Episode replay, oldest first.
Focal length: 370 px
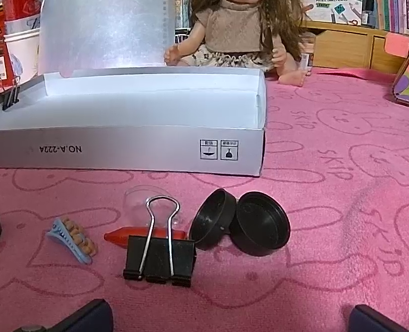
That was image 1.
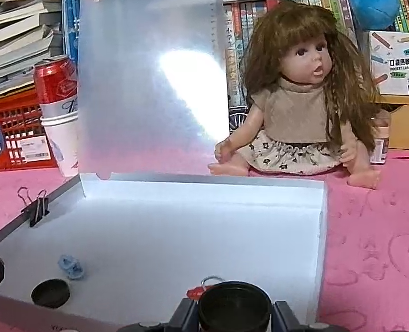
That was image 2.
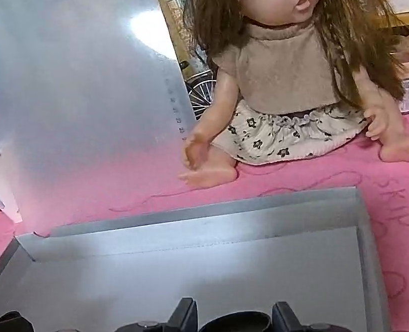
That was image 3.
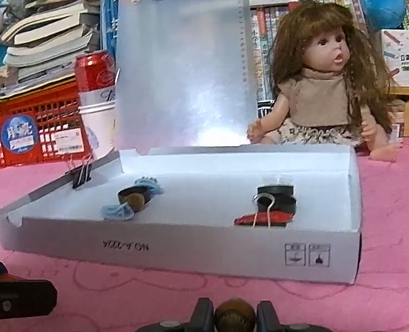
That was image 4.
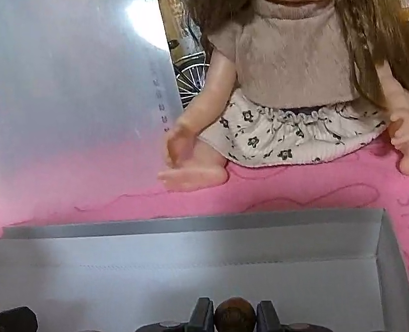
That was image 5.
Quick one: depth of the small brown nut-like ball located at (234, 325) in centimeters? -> 12.7 cm
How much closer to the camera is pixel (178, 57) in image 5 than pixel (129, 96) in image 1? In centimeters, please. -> 13.2 cm
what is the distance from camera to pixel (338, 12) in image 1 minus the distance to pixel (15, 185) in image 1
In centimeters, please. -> 33.7 cm
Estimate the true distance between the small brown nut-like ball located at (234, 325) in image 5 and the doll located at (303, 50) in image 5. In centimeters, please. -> 19.6 cm
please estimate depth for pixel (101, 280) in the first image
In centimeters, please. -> 17.4 cm
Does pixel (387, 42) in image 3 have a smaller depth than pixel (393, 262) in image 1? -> nope
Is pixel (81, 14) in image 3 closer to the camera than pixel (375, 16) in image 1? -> yep
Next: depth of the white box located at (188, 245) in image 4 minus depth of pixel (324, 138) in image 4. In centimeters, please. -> -29.5 cm
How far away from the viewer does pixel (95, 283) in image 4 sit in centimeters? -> 23.8 cm
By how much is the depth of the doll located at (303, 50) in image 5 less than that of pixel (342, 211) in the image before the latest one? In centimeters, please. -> 5.1 cm
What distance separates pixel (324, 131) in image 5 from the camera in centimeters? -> 27.7 cm
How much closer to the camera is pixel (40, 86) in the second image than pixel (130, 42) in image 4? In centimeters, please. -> 9.0 cm
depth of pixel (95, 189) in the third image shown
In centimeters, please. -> 38.3 cm
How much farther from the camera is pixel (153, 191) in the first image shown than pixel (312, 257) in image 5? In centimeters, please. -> 6.2 cm
